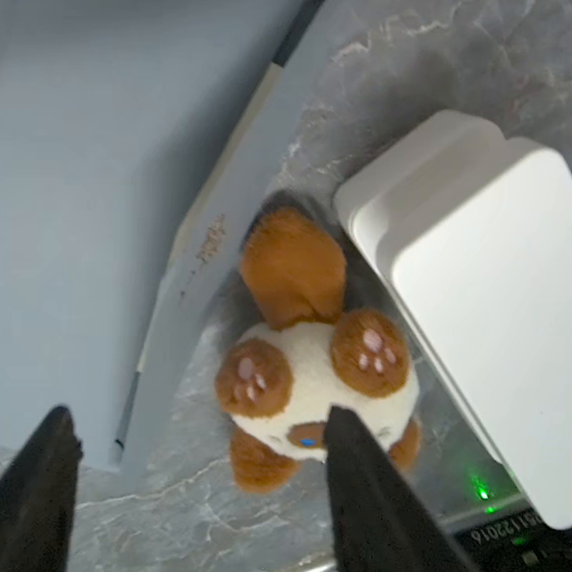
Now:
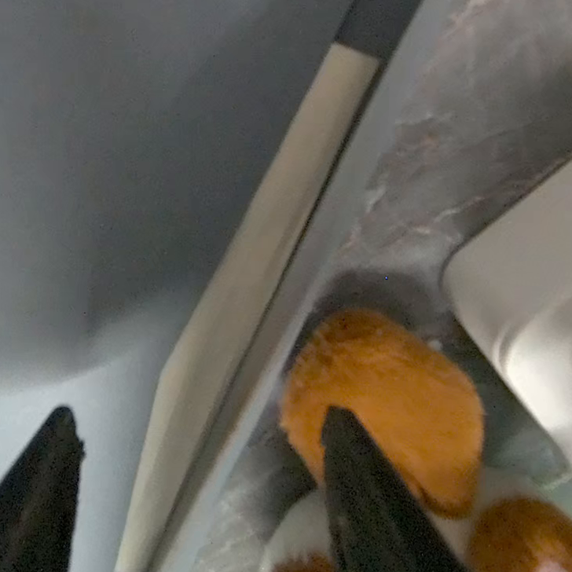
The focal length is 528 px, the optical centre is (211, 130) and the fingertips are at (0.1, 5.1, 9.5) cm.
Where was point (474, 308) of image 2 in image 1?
[344, 213]
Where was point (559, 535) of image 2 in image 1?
[375, 317]
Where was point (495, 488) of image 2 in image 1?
[351, 305]
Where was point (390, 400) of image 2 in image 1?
[296, 253]
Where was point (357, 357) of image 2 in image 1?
[280, 228]
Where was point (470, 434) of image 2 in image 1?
[338, 272]
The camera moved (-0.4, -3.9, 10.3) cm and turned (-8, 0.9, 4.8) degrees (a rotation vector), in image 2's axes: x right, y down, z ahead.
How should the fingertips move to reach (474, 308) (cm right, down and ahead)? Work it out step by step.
Same point in image 1: (344, 213)
Lens distortion: small
With the camera's turn undone = (344, 213) rotated by (8, -0.9, -4.8) degrees = (337, 128)
Parallax in y = 128 - 308 = -180 px
Pixels from centre = 128 - 130 = -2 px
Depth = (focal length * move down - pixels from centre * move ahead) / parallax = (528 * (-3.9) - (-2) * 10.3) / (-180) = (-2059.2 - (-20.6)) / (-180) = -2038.6 / (-180) = 11.3 cm
Right of the camera ~ 5.7 cm
Down from the camera ~ 3.6 cm
Offset = (right, down, depth) - fingertips = (5.7, 3.6, 11.3) - (0.1, 5.1, 9.5) = (5.6, -1.5, 1.8) cm
Between the fingers? no
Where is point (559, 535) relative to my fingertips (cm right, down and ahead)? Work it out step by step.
Same point in image 1: (375, 317)
Lens distortion: small
With the camera's turn undone = (375, 317) rotated by (8, -0.9, -4.8) degrees = (372, 224)
Parallax in y = 224 - 535 = -311 px
Pixels from centre = 224 - 130 = 94 px
Depth = (focal length * move down - pixels from centre * move ahead) / parallax = (528 * (-3.9) - 94 * 10.3) / (-311) = (-2059.2 - 968.2) / (-311) = -3027.4 / (-311) = 9.7 cm
Right of the camera ~ 6.5 cm
Down from the camera ~ 7.0 cm
Offset = (right, down, depth) - fingertips = (6.5, 7.0, 9.7) - (0.1, 5.1, 9.5) = (6.4, 1.9, 0.2) cm
Between the fingers? no
